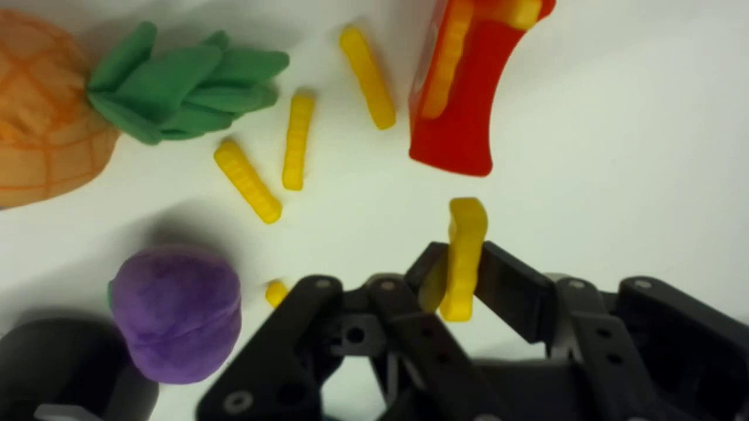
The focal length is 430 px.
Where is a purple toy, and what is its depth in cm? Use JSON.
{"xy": [178, 316], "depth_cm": 22.3}
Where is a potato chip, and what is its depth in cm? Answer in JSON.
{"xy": [466, 225], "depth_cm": 14.7}
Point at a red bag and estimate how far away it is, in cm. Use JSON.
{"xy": [462, 129], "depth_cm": 18.7}
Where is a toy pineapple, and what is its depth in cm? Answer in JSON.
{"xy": [52, 116], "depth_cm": 16.5}
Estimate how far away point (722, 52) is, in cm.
23.2
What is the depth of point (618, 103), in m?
0.243
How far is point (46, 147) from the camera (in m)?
0.168
